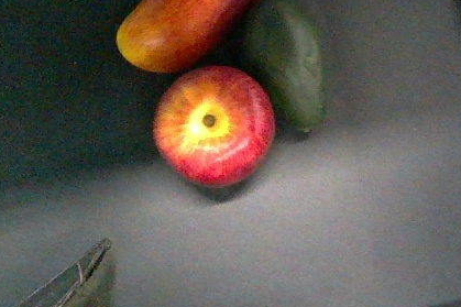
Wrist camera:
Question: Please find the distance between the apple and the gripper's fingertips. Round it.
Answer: about 16 centimeters

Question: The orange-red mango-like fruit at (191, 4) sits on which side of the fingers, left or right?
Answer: left

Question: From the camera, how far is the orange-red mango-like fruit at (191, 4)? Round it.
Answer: about 28 centimeters

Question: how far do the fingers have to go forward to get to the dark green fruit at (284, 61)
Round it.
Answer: about 20 centimeters

